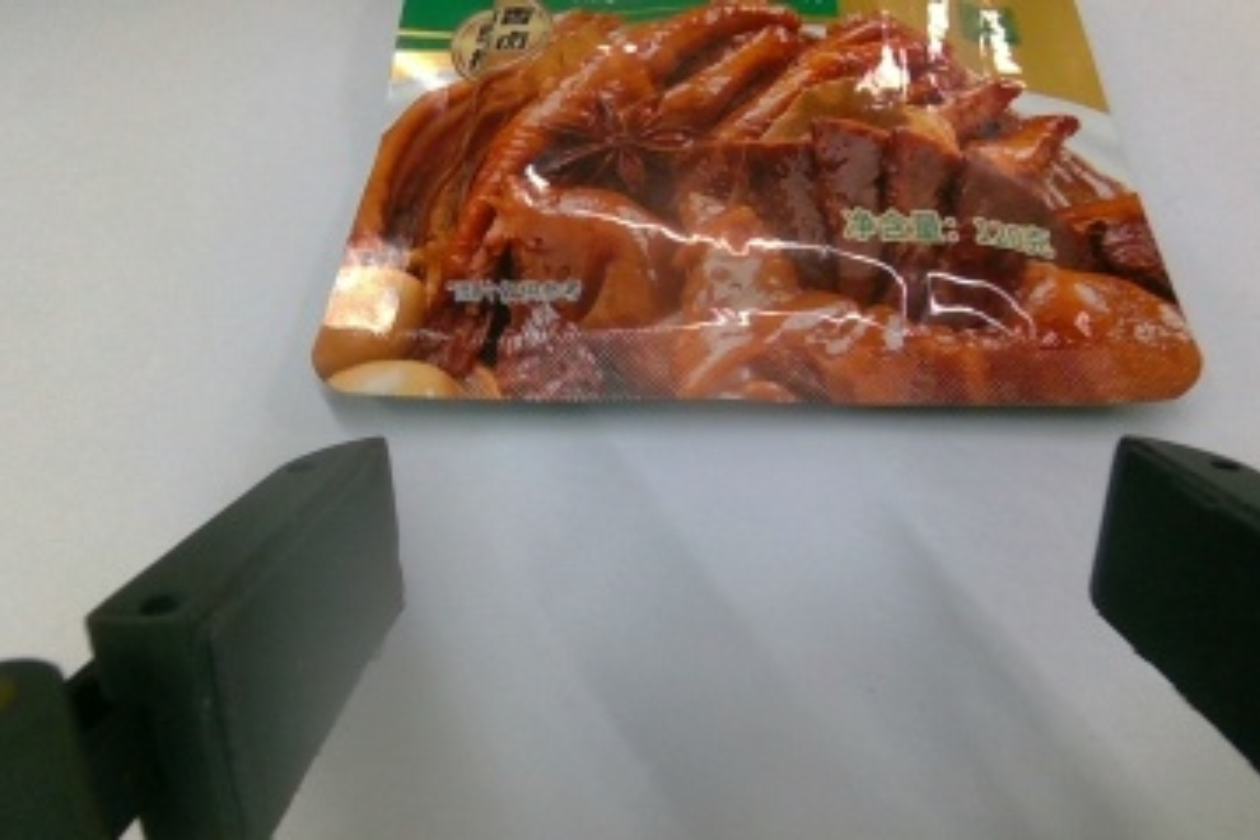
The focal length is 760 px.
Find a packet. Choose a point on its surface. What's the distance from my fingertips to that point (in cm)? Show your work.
Where the fingertips would meet: pixel (734, 463), depth: about 11.2 cm
Packet: pixel (719, 201), depth: about 15.2 cm
Forward = object depth - fingertip depth = 15.2 - 11.2 = 4.0 cm
Right of the fingertips: about 0.0 cm
Down from the fingertips: about -5.0 cm
Distance = sqrt(forward^2 + right^2 + down^2) = sqrt(4.0^2 + 0.0^2 + (-5.0)^2) = 6.4 cm
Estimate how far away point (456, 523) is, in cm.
13.5
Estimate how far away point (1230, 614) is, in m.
0.073
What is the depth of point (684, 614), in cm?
12.6
